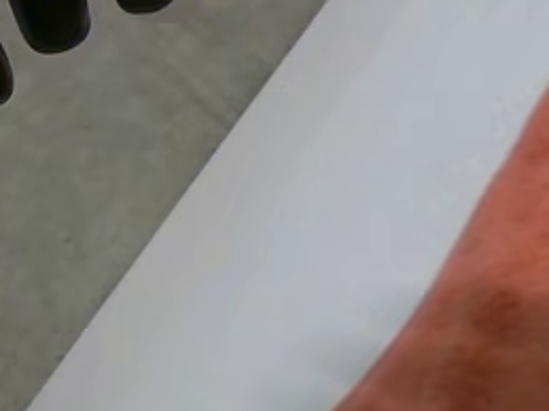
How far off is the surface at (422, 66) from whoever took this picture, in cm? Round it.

about 43 centimetres

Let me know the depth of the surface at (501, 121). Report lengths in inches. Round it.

about 13 inches

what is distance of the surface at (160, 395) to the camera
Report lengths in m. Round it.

about 0.42 metres

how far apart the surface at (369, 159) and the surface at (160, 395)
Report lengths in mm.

about 158 millimetres

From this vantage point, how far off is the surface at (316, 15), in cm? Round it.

about 70 centimetres

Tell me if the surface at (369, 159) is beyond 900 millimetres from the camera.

no

